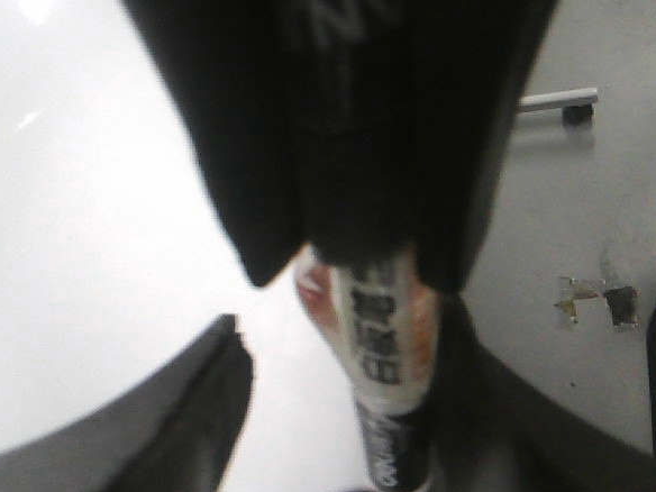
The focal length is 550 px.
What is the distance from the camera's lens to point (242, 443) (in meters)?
0.35

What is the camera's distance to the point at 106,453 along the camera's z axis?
66mm

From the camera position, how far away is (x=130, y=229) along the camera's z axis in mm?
335

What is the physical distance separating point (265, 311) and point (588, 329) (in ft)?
2.38

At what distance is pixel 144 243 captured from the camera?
338mm

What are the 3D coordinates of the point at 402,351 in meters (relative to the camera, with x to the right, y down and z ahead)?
(0.010, 0.015, 0.077)

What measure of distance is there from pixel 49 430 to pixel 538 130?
0.99 metres

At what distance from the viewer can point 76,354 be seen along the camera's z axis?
1.030 ft

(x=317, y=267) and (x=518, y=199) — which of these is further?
(x=518, y=199)

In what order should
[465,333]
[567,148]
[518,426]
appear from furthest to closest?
[567,148] > [465,333] > [518,426]

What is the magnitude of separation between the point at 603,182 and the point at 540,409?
40.60 inches

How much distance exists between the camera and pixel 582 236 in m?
0.96

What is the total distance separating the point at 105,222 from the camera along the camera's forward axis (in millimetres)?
329

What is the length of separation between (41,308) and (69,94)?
0.12m

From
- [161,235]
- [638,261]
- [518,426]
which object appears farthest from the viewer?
[638,261]

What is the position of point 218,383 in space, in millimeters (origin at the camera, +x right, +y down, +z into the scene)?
(-18, 23, 92)

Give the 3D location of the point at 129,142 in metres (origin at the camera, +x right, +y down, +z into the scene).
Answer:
(-0.122, -0.064, 0.341)

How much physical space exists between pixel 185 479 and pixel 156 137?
29.9 cm

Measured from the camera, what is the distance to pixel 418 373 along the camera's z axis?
0.08 m

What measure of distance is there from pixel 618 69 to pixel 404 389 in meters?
1.13

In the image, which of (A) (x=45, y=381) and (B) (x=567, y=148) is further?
(B) (x=567, y=148)

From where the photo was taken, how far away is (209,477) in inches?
3.67

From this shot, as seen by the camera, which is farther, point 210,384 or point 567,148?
point 567,148
